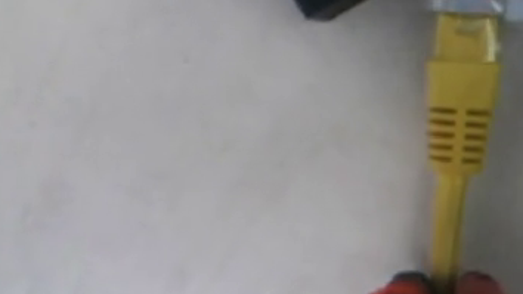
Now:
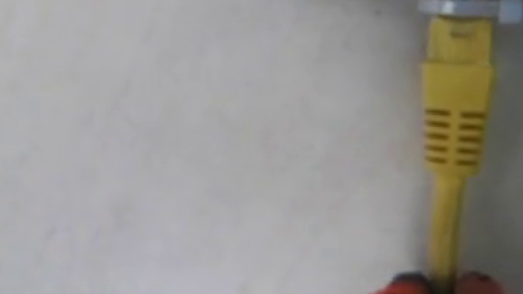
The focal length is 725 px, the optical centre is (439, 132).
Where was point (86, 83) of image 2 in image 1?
[12, 57]
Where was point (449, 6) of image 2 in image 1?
moved
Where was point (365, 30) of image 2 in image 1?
hidden
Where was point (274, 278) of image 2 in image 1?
[211, 261]
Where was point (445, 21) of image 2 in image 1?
moved
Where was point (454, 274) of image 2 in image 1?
on the gripper
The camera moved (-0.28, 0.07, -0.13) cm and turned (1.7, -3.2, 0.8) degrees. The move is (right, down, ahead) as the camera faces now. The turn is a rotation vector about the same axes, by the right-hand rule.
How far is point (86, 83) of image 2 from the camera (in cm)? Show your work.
Match in image 1: (12, 57)
Lens distortion: too large to triangulate
Depth by eye ~ 12.6 cm
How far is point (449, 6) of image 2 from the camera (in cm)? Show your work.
Match in image 1: it moved, so can't triangulate
Depth by eye ~ 9.6 cm
